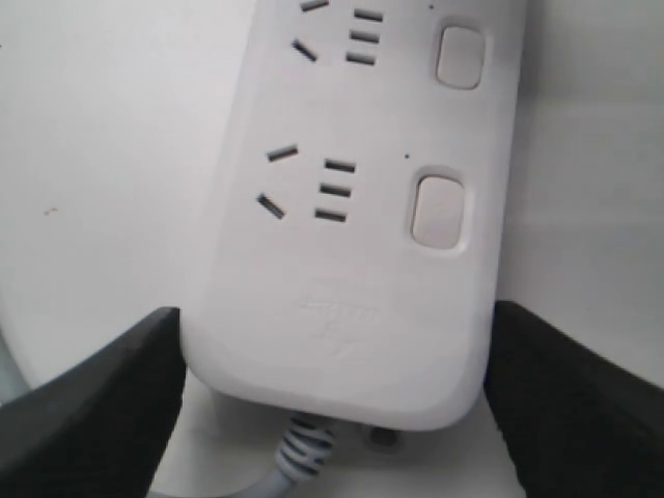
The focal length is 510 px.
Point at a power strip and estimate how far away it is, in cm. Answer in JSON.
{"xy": [339, 301], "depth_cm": 10.7}
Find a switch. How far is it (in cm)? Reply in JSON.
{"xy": [439, 204], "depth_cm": 11.4}
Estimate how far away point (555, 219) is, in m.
0.154
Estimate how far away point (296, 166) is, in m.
0.114
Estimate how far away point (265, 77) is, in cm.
11.9
